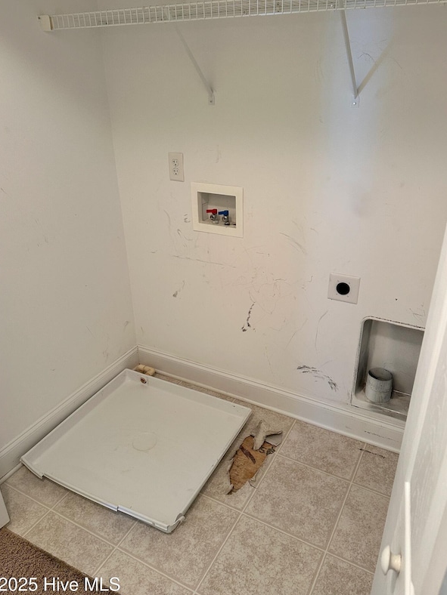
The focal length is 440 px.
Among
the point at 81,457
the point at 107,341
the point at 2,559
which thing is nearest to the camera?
the point at 2,559

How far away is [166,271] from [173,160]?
1.79ft

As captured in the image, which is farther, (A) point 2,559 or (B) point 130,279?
(B) point 130,279

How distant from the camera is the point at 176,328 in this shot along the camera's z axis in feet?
7.58

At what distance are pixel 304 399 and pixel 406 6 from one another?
1.55 m

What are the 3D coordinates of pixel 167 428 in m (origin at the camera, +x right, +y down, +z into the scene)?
(-0.26, 0.60, 2.04)

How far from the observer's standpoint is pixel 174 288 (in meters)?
2.21

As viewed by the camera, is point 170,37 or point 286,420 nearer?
point 170,37

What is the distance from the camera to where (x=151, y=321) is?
7.80 ft

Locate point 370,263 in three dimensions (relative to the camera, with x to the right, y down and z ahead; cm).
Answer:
(55, -13, 167)

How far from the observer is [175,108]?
180 centimetres

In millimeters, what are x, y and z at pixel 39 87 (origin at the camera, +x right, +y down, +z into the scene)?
(-685, -782, 1647)

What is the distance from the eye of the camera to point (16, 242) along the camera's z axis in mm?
1690

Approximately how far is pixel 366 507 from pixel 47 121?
1910 millimetres

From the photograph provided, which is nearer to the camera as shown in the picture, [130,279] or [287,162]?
[287,162]

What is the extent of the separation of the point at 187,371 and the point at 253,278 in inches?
28.3

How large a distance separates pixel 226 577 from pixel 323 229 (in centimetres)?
126

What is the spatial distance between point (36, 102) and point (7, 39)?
0.70 ft

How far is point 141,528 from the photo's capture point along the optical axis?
64.2 inches

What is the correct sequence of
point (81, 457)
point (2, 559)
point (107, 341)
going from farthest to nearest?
point (107, 341) → point (81, 457) → point (2, 559)

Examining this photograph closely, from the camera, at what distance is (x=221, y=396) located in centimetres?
229

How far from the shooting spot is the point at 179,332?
2316 millimetres

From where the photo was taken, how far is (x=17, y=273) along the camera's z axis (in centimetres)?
172
